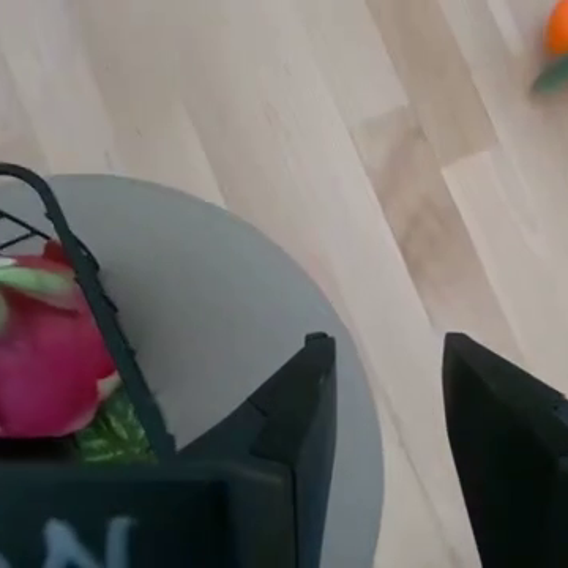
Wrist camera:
Q1. How far is it, along the gripper's heading, from the fingertips to the dragon fruit seen at (0, 357)?
[A] 0.083 m [B] 0.159 m
A1. A

Q2. lateral delta fingertips to the dragon fruit seen at (0, 357)
[A] 0.141 m to the right [B] 0.141 m to the left
A2. B

